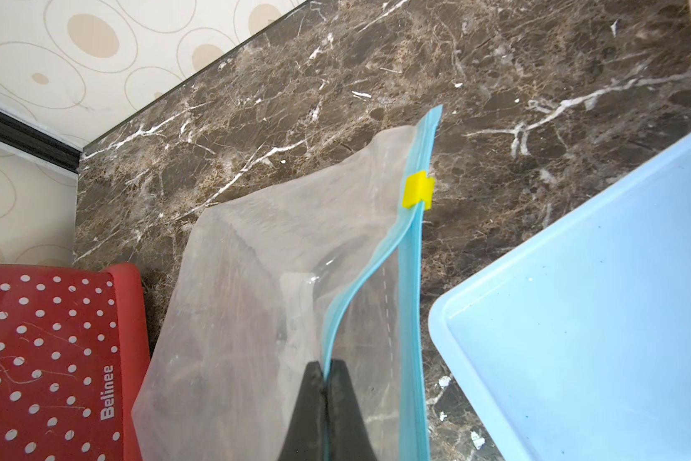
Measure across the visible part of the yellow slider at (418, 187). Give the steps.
Actual span ≈ 1.4 cm
Edges: (416, 203), (422, 170)
Apparent span = √((422 - 416)² + (203 - 170)²) = 34 px
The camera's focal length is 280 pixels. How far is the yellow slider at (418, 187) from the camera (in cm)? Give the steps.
Depth = focal length × actual span / apparent span = 280 × 1.4 / 34 = 11.5 cm
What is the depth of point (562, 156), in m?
0.240
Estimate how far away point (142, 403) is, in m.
0.277
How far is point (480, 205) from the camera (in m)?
0.251
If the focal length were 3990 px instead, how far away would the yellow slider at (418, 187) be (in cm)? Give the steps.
Depth = focal length × actual span / apparent span = 3990 × 1.4 / 34 = 164.3 cm
